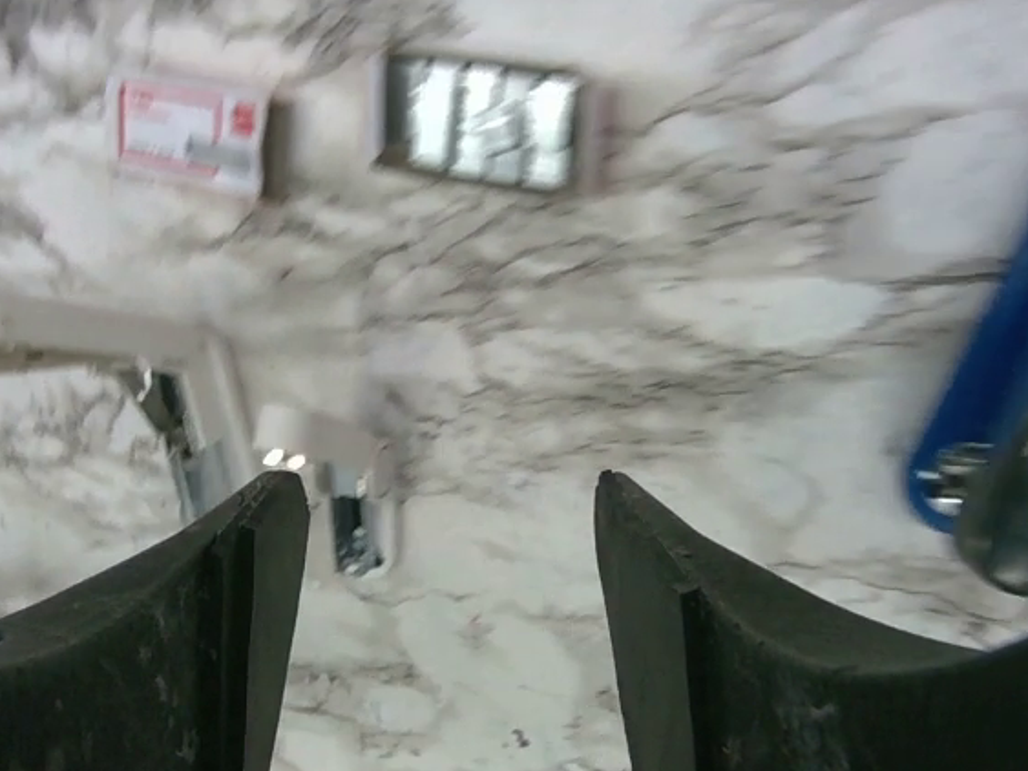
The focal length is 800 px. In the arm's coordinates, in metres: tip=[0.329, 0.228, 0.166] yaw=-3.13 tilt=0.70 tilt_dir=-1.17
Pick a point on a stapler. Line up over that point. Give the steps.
Stapler: pixel (1027, 443)
Going straight down, the gripper lands at: (586, 350)
Error right in the image: about 0.124 m
Error up in the image: about -0.009 m
Image right, in the arm's axes = (cos(yaw), sin(yaw)) = (cos(-3.13), sin(-3.13)) = (-1.000, -0.012)
Image up, in the arm's axes = (-sin(yaw), cos(yaw)) = (0.012, -1.000)
Move = error right * image right + error up * image up = 0.124 * (-1.000, -0.012) + (-0.009) * (0.012, -1.000) = (-0.124, 0.008) m
Goal = tip + move = (0.329, 0.228) + (-0.124, 0.008) = (0.205, 0.236) m
Length of the move = sqrt((-0.124)^2 + 0.008^2) = 0.124 m
Lined up already (within 0.02 m)? 0.124 >= 0.02, so no
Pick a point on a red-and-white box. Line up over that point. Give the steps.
Red-and-white box: pixel (188, 123)
Going straight down, the gripper lands at: (586, 350)
Error right in the image: about -0.144 m
Error up in the image: about 0.082 m
Image right, in the arm's axes = (cos(yaw), sin(yaw)) = (cos(-3.13), sin(-3.13)) = (-1.000, -0.012)
Image up, in the arm's axes = (-sin(yaw), cos(yaw)) = (0.012, -1.000)
Move = error right * image right + error up * image up = -0.144 * (-1.000, -0.012) + 0.082 * (0.012, -1.000) = (0.145, -0.080) m
Goal = tip + move = (0.329, 0.228) + (0.145, -0.080) = (0.474, 0.148) m
Length of the move = sqrt(0.145^2 + (-0.080)^2) = 0.166 m
Lined up already (within 0.02 m)? 0.166 >= 0.02, so no
